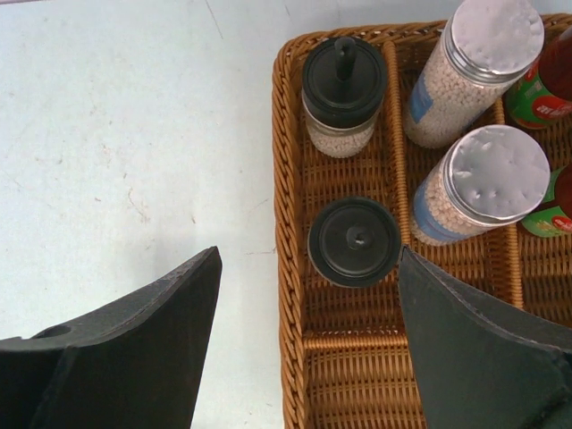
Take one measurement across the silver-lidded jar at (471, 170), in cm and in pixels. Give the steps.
Physical size ≈ 5.6 cm
Opposite edges: (461, 138), (490, 228)
Size in the image = √((490 − 461)² + (228 − 138)²) = 95 px
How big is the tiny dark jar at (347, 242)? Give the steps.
Physical size ≈ 6.1 cm
Opposite edges: (308, 242), (400, 242)
Size in the image = 400 − 308 = 92 px
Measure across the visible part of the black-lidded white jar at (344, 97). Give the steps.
Physical size ≈ 5.7 cm
Opposite edges: (302, 97), (382, 97)
Size in the image = 382 − 302 = 80 px
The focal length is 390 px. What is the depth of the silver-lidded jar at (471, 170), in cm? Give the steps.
Distance from the camera = focal length × physical size ÷ size in the image = 390 × 5.6 ÷ 95 = 23.0 cm
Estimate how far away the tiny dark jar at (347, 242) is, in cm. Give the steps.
Distance from the camera = focal length × physical size ÷ size in the image = 390 × 6.1 ÷ 92 = 25.9 cm
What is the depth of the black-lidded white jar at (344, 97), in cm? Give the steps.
Distance from the camera = focal length × physical size ÷ size in the image = 390 × 5.7 ÷ 80 = 27.8 cm
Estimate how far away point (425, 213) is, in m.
0.285
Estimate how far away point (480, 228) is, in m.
0.244
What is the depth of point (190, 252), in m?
0.382
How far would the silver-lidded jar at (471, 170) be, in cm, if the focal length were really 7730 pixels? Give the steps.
Distance from the camera = focal length × physical size ÷ size in the image = 7730 × 5.6 ÷ 95 = 455.7 cm
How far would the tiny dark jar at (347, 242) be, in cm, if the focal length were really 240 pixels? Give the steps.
Distance from the camera = focal length × physical size ÷ size in the image = 240 × 6.1 ÷ 92 = 15.9 cm
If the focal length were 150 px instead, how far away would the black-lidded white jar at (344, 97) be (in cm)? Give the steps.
Distance from the camera = focal length × physical size ÷ size in the image = 150 × 5.7 ÷ 80 = 10.7 cm
